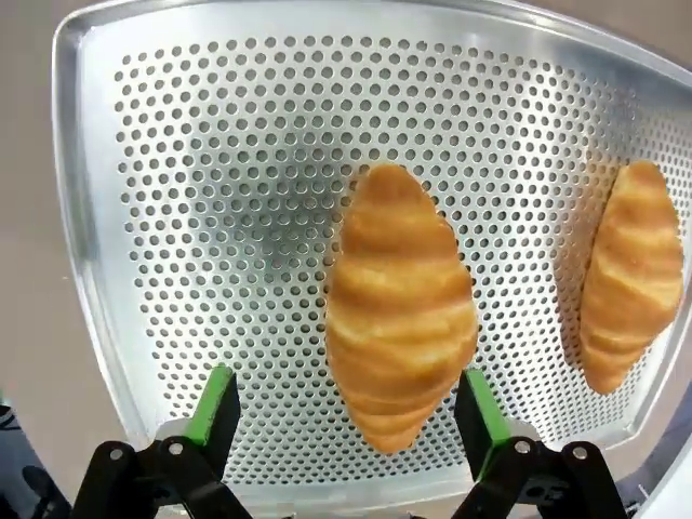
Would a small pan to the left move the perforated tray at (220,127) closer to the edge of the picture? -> no
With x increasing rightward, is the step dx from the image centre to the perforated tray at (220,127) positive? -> no
